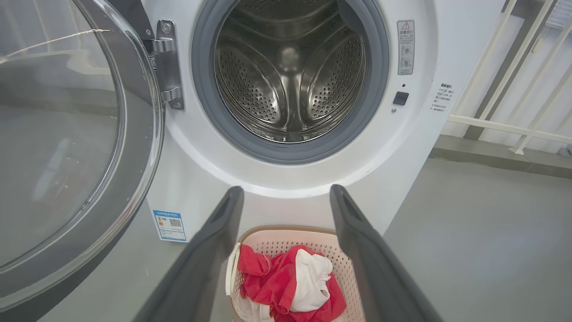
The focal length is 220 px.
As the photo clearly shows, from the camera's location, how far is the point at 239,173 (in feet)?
1.609

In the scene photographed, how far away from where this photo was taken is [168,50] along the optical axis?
1.129ft

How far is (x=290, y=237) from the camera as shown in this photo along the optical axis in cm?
55.3

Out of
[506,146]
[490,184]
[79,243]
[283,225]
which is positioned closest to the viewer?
[79,243]

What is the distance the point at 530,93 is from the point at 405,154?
5.151 ft

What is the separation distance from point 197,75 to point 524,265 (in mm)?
1166

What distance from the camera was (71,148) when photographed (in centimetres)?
22.9

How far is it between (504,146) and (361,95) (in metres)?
1.835

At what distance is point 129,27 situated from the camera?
195 mm

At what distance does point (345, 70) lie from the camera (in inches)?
26.13

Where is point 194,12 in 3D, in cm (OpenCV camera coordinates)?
(-14.7, -25.1, 33.0)

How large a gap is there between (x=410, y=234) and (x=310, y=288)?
0.535m

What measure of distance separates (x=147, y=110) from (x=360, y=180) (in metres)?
0.404

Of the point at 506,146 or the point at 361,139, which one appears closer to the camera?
the point at 361,139

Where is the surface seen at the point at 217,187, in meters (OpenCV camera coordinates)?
(-0.158, 0.035, 0.490)

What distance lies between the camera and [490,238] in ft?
2.699

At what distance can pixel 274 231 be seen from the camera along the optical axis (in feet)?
1.771

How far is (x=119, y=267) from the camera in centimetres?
54.9

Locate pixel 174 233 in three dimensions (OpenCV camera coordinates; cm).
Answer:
(-30.8, 16.6, 58.4)

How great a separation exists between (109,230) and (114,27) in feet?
0.678

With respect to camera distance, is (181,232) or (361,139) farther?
(181,232)

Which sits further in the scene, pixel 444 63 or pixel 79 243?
pixel 444 63

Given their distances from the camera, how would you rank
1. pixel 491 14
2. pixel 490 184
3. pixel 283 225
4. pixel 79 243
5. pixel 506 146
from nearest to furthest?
pixel 79 243 → pixel 491 14 → pixel 283 225 → pixel 490 184 → pixel 506 146
